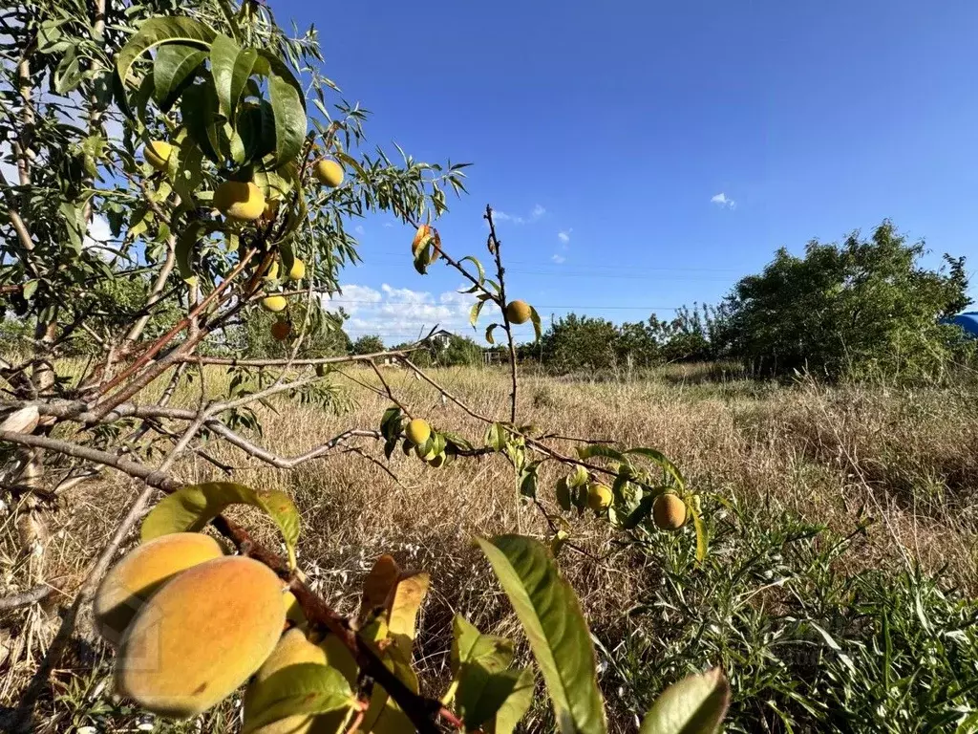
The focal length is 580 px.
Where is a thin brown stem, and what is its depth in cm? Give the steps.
Position in the image: (502, 307)
Endpoints: (487, 205), (515, 421)
Apparent size = √((515 − 487)² + (421 − 205)²) = 218 px
True size ≈ 40.7 cm
Distance = focal length × true size ÷ apparent size = 580 × 40.7 ÷ 218 = 108.3 cm
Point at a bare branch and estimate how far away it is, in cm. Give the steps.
Position in the image: (302, 362)
Endpoints: (177, 360), (425, 344)
Apparent size = √((425 − 177)² + (360 − 344)²) = 249 px
True size ≈ 41.9 cm
Distance = focal length × true size ÷ apparent size = 580 × 41.9 ÷ 249 = 97.6 cm
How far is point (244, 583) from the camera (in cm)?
42.3
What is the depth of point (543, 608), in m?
0.38
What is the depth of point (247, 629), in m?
0.42
